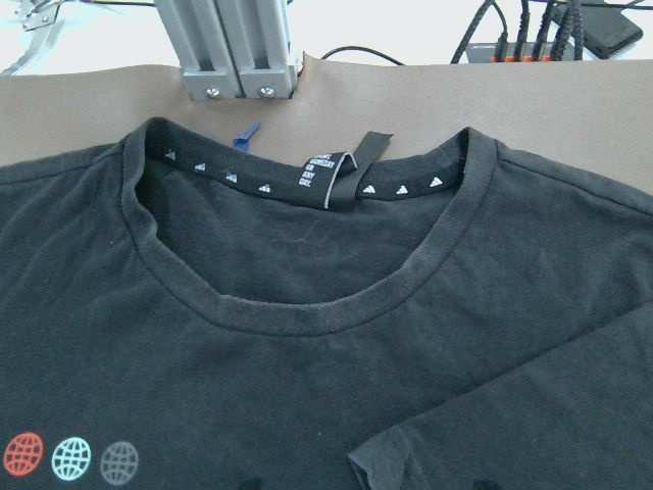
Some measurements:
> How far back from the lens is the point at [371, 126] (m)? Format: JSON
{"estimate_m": 0.283}
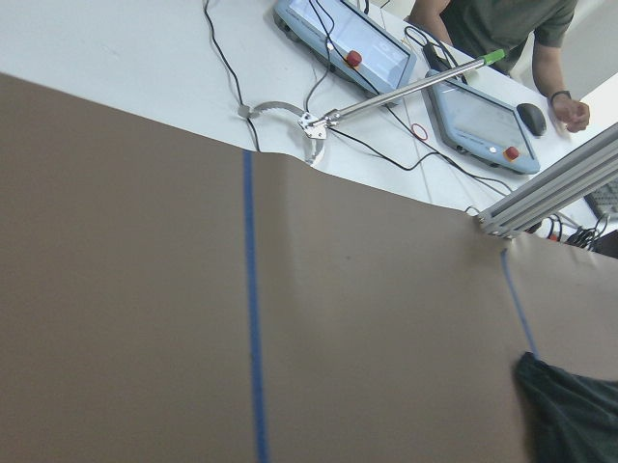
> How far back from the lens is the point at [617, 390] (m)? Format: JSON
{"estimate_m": 0.633}
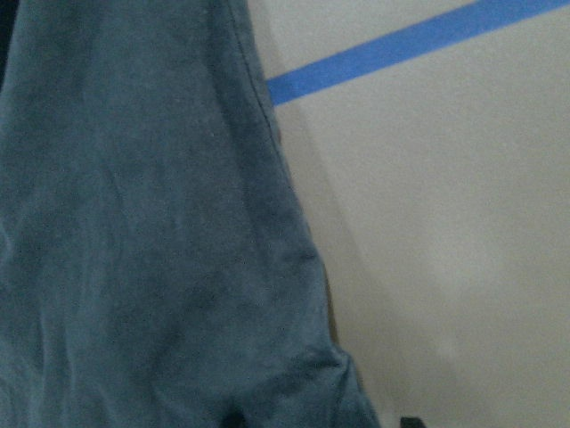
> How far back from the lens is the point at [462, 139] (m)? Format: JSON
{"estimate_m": 0.136}
